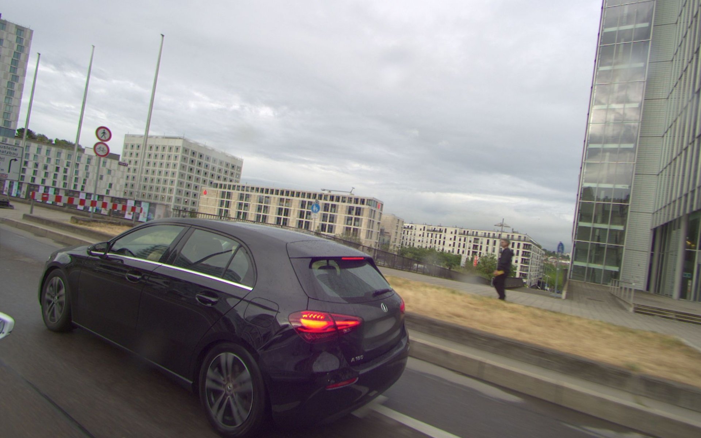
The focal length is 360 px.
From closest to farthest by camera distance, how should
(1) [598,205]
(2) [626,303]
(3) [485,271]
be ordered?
1. (2) [626,303]
2. (1) [598,205]
3. (3) [485,271]

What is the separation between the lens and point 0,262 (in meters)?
6.43

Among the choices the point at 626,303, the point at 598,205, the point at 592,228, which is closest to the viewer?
the point at 626,303

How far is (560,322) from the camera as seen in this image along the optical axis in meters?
7.15

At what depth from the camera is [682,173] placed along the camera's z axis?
27459 millimetres

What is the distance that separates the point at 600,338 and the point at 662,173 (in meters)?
39.4

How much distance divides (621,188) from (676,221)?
5.85 metres

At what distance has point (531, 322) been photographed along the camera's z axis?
6163 mm

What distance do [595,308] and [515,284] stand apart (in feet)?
92.2

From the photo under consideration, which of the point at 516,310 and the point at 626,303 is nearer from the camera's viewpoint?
the point at 516,310

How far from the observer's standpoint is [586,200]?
121ft

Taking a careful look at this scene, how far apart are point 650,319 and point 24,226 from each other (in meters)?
22.4

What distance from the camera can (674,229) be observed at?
101 feet

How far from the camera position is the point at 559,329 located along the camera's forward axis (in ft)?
19.9

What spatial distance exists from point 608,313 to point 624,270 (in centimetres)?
2760

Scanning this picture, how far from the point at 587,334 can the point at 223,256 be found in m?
6.10

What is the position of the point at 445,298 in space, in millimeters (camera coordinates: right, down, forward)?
(1967, 1398, 7554)

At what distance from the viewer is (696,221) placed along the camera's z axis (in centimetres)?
2780

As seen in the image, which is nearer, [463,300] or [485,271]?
[463,300]

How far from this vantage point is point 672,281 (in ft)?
96.6

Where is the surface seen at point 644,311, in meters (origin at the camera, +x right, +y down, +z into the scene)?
(13.30, 3.62, 16.38)

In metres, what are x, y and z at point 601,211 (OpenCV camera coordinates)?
(26.07, -1.76, 37.68)

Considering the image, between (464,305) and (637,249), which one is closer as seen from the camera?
(464,305)
